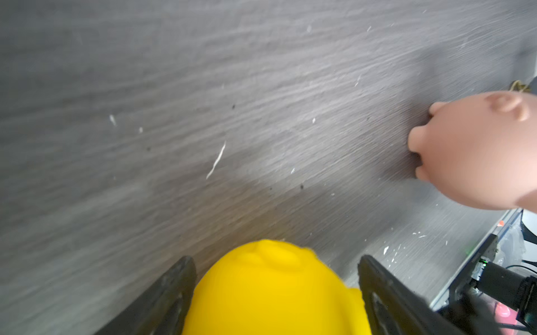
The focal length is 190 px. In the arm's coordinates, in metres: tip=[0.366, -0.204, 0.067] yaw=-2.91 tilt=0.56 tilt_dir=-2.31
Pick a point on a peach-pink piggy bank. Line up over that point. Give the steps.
Peach-pink piggy bank: at (476, 142)
Going straight down, the gripper lands at: (242, 223)
Error right in the image ≈ 0.194 m
Error up in the image ≈ 0.053 m
Image right, in the arm's axes = (cos(yaw), sin(yaw)) = (cos(-2.91), sin(-2.91)) = (-0.973, -0.230)
Image up, in the arm's axes = (-sin(yaw), cos(yaw)) = (0.230, -0.973)
Move = error right * image right + error up * image up = 0.194 * (-0.973, -0.230) + 0.053 * (0.230, -0.973) = (-0.177, -0.096) m
Target = tip + move = (0.366, -0.204) + (-0.177, -0.096) = (0.189, -0.300) m
Length of the move = sqrt((-0.177)^2 + (-0.096)^2) = 0.201 m
Lined up to begin with (within 0.02 m)? 0.201 >= 0.02, so no
